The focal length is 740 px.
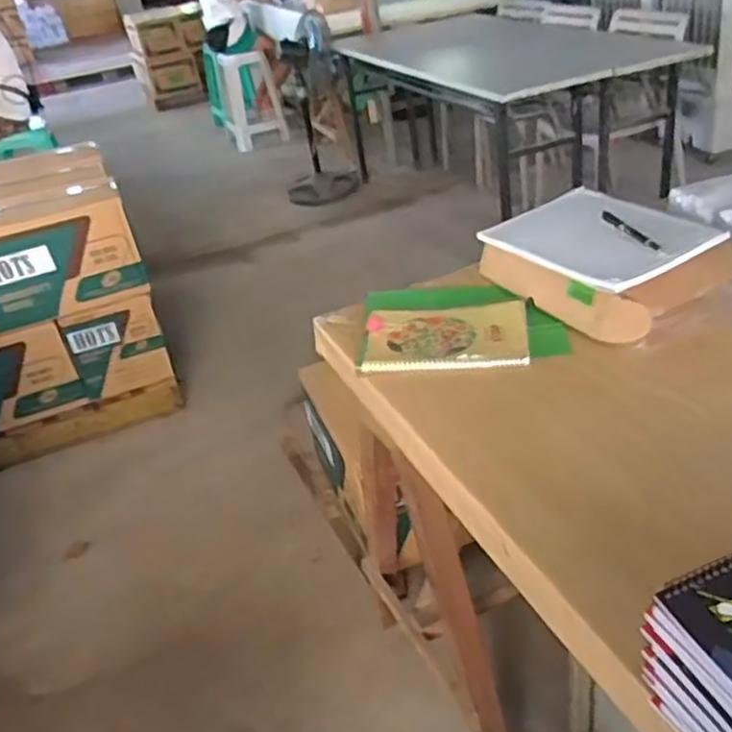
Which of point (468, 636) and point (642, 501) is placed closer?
point (642, 501)

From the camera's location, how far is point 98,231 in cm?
245.5

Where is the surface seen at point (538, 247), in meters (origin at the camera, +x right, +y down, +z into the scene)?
(0.258, -0.175, 1.083)

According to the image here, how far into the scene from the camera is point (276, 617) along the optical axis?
76.45 inches

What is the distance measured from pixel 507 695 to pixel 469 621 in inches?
17.59

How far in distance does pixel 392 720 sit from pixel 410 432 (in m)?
1.021

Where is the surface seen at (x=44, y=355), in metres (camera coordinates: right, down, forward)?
(-1.117, -0.033, 2.676)

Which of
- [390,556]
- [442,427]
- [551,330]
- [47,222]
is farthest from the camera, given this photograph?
[47,222]

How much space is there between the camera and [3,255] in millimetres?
2442

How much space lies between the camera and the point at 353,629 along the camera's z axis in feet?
6.070

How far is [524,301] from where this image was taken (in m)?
1.107

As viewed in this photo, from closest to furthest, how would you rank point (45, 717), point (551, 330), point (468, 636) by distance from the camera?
1. point (551, 330)
2. point (468, 636)
3. point (45, 717)

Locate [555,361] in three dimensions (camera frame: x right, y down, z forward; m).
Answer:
(0.255, -0.005, 0.972)

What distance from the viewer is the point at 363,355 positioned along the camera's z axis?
102.6 cm

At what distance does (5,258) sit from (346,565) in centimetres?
146.4

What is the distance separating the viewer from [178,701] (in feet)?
5.804

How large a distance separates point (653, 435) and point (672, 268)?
10.50 inches

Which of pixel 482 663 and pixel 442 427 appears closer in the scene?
pixel 442 427

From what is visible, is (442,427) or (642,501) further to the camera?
(442,427)

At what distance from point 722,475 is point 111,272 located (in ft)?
7.258

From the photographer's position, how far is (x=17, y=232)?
2.413 m

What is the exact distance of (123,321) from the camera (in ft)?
8.724

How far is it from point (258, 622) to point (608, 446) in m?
1.398
